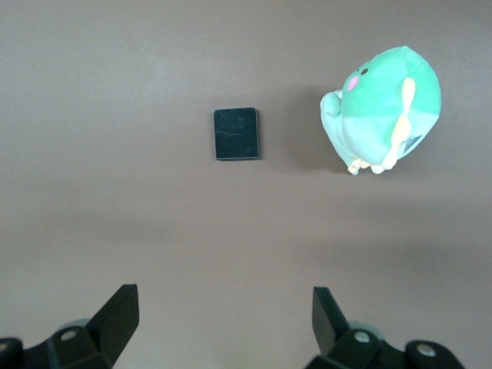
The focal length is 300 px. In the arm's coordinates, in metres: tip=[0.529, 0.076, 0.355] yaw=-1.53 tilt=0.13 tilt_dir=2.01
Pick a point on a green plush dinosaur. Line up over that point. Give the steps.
Green plush dinosaur: at (382, 111)
Spot straight below the gripper: (264, 186)
Gap right in the picture: about 0.135 m
Gap up in the picture: about 0.111 m
Picture right, in the arm's axes = (cos(yaw), sin(yaw)) = (cos(-1.53), sin(-1.53)) = (0.041, -0.999)
Picture up, in the arm's axes = (-sin(yaw), cos(yaw)) = (0.999, 0.041)
Move = gap right * picture right + gap up * picture up = 0.135 * (0.041, -0.999) + 0.111 * (0.999, 0.041) = (0.116, -0.130) m
Goal = tip + move = (0.529, 0.076) + (0.116, -0.130) = (0.645, -0.054) m
Distance to move = sqrt(0.116^2 + (-0.130)^2) = 0.174 m
Already lined up (within 0.02 m)? 0.174 >= 0.02, so no
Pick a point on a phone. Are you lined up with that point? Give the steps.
Phone: at (236, 134)
Spot straight below the gripper: (264, 186)
Gap right in the picture: about -0.044 m
Gap up in the picture: about 0.089 m
Picture right, in the arm's axes = (cos(yaw), sin(yaw)) = (cos(-1.53), sin(-1.53)) = (0.041, -0.999)
Picture up, in the arm's axes = (-sin(yaw), cos(yaw)) = (0.999, 0.041)
Move = gap right * picture right + gap up * picture up = -0.044 * (0.041, -0.999) + 0.089 * (0.999, 0.041) = (0.087, 0.048) m
Goal = tip + move = (0.529, 0.076) + (0.087, 0.048) = (0.616, 0.124) m
Distance to move = sqrt(0.087^2 + 0.048^2) = 0.099 m
Lined up (within 0.02 m)? 0.099 >= 0.02, so no
